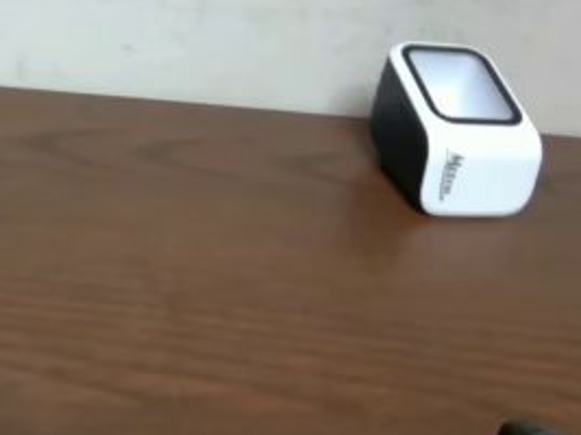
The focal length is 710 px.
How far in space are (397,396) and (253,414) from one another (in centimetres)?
7.5

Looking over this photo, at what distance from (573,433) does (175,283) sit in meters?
0.208

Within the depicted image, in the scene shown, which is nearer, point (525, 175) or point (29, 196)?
point (29, 196)

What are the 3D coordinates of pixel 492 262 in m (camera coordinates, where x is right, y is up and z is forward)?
(0.125, -0.029, 0.490)

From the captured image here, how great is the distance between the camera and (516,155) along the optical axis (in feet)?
1.706

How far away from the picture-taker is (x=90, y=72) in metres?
0.580

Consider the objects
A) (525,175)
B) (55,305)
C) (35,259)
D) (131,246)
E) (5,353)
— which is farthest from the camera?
(525,175)

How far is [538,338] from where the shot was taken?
429mm

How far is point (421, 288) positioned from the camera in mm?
445

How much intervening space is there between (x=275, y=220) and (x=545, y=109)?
34.0 centimetres

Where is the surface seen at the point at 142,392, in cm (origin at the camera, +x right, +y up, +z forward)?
(-6.9, -8.1, 32.1)

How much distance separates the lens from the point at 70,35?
560 millimetres

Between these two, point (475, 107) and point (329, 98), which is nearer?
point (475, 107)

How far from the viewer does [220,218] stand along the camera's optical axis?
0.462m

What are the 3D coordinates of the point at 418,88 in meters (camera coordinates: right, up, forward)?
(0.086, 0.091, 0.526)

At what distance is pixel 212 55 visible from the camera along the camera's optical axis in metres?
0.597

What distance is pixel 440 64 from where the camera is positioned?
0.555 metres

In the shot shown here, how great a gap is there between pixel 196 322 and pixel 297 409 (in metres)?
0.071

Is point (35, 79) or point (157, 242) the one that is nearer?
point (157, 242)

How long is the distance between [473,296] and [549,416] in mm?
91

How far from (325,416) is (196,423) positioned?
61 millimetres

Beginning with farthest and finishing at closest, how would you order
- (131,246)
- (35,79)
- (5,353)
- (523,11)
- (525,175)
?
(523,11) → (35,79) → (525,175) → (131,246) → (5,353)

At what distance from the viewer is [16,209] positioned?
0.420 m
